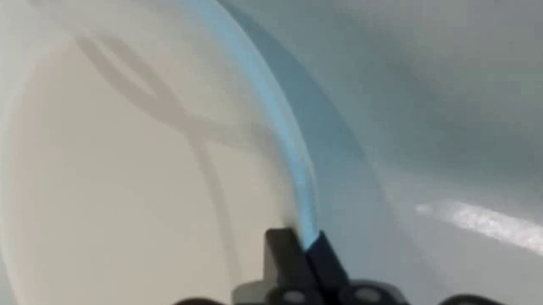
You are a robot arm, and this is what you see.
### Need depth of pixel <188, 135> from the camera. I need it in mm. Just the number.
213

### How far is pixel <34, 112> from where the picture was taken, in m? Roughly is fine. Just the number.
0.24

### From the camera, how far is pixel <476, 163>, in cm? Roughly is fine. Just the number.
18

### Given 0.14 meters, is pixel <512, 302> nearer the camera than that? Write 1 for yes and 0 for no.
0

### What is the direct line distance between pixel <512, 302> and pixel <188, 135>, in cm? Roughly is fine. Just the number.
11

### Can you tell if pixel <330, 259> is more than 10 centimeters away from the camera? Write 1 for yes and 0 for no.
1

